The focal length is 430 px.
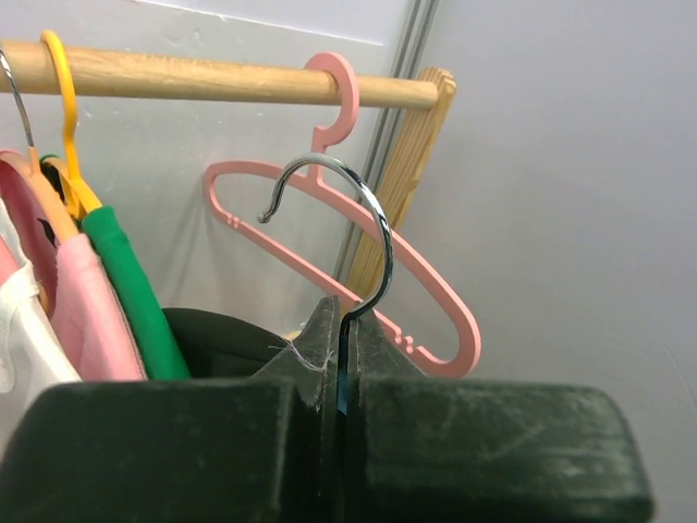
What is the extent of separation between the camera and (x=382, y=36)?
0.628 meters

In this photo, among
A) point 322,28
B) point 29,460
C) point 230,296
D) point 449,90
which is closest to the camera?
point 29,460

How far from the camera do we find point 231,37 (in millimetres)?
489

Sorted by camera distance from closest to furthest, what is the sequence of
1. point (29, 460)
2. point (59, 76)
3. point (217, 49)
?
point (29, 460)
point (59, 76)
point (217, 49)

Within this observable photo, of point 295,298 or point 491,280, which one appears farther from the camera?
point 295,298

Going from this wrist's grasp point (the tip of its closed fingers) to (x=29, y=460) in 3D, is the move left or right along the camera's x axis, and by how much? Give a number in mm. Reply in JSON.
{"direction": "left", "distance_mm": 21}

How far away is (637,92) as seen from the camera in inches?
18.64

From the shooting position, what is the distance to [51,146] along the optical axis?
427mm

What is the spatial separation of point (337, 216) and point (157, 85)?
20.73 inches

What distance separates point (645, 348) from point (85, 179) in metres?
0.690

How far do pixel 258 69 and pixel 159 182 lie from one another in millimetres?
270

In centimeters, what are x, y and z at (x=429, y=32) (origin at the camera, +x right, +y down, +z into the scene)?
(12.2, -35.0, 63.9)

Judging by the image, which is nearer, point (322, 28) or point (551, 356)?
point (322, 28)

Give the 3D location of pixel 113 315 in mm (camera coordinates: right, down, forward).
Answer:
(-119, 26, 215)

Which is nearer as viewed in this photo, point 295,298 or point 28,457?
point 28,457

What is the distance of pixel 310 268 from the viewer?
0.465 meters

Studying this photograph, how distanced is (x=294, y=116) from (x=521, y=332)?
458mm

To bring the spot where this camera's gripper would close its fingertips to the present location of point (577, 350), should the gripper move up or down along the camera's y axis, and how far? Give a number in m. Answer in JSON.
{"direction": "down", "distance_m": 0.102}

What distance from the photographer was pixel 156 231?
56.4cm

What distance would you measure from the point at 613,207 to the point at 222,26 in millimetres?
507

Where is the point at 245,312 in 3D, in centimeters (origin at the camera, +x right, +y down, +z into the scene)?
(-18.8, 8.8, 77.7)

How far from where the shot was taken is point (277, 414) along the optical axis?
0.118 ft

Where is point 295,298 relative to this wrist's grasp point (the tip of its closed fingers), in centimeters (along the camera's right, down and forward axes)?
(-10.5, 5.2, 70.6)

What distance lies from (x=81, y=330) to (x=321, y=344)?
0.174 m

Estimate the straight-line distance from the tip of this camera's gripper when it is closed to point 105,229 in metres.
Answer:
0.161

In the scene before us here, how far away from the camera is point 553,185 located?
56.0 centimetres

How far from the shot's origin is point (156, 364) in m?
0.207
